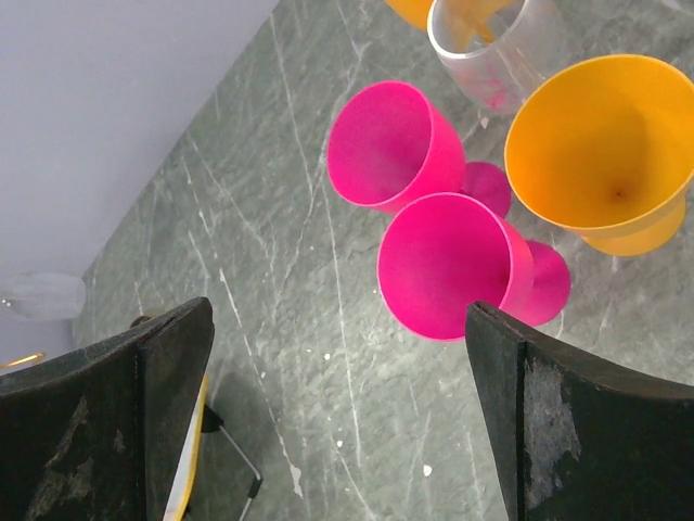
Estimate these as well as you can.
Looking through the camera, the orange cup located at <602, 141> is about 10 inches away.
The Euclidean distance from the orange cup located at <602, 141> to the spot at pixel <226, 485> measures 23 inches.
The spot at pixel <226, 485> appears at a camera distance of 22 inches.
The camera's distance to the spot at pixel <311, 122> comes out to 21 inches.
